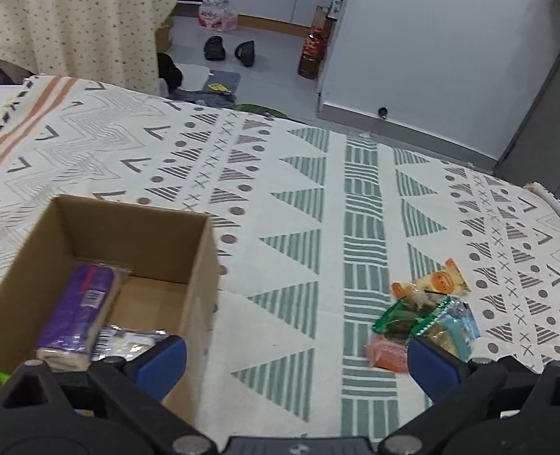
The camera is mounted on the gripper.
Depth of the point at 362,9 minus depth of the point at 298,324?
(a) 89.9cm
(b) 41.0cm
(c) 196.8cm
a
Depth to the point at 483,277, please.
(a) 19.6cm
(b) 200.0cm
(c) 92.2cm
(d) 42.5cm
d
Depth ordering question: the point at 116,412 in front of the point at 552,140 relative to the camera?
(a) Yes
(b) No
a
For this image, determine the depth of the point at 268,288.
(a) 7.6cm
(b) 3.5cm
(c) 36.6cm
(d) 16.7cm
c
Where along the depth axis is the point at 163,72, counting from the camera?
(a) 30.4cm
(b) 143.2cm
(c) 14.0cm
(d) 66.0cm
b
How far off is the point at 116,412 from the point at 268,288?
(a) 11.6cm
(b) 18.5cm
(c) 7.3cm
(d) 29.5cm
d
